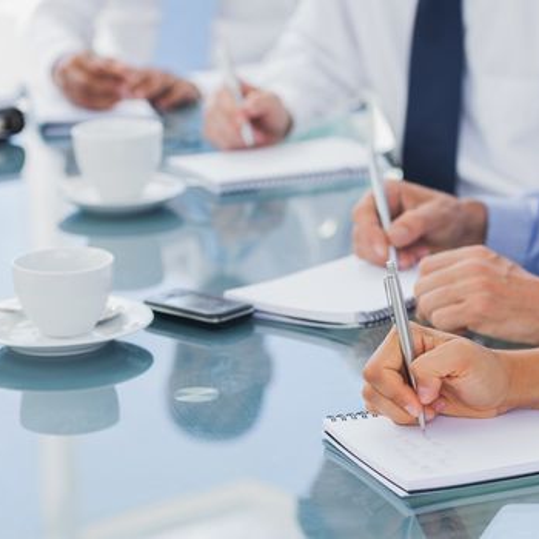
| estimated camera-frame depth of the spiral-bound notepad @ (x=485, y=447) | 5 feet. |
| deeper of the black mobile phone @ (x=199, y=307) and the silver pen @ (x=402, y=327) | The black mobile phone. |
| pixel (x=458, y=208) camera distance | 6 feet. |
